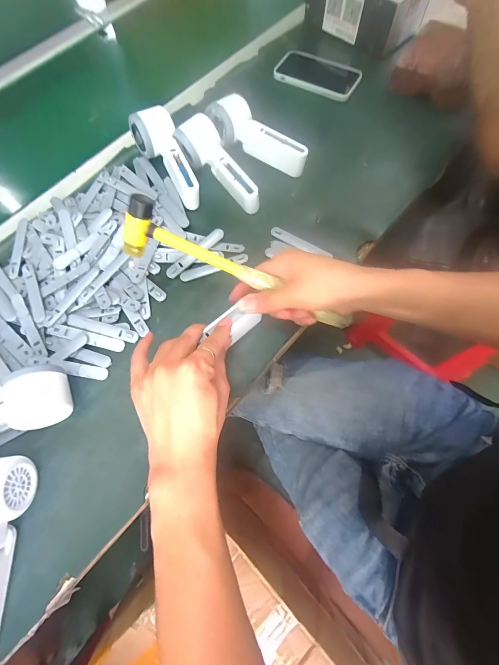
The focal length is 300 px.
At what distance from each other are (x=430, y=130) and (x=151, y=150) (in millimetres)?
457

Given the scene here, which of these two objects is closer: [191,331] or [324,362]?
[191,331]

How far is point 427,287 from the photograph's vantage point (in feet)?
1.00

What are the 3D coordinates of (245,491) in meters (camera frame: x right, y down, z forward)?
(-0.010, 0.422, 0.801)

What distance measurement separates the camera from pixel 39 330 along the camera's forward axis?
38.0cm

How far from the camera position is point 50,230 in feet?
1.40

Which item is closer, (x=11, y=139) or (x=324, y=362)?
(x=324, y=362)

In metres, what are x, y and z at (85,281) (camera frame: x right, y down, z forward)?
(-0.214, -0.067, 0.396)

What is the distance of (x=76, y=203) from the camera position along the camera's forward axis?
1.477ft

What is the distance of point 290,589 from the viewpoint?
505 mm

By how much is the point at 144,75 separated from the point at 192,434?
0.95 meters

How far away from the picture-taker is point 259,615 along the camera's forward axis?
0.46 metres

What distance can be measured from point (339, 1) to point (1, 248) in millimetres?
708

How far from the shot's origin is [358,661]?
483 mm

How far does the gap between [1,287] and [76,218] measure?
136 millimetres

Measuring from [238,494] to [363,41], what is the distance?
1015 millimetres

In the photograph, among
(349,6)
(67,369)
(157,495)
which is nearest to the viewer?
(157,495)

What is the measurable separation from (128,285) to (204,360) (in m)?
0.20

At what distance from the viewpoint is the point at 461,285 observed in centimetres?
30.8

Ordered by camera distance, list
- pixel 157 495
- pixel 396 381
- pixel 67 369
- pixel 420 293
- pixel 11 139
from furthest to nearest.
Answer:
pixel 11 139 > pixel 396 381 > pixel 67 369 > pixel 420 293 > pixel 157 495

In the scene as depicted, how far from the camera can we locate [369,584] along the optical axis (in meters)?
0.39

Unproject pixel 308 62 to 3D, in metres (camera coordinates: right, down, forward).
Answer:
(0.112, -0.514, 0.574)

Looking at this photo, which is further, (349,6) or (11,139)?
(11,139)
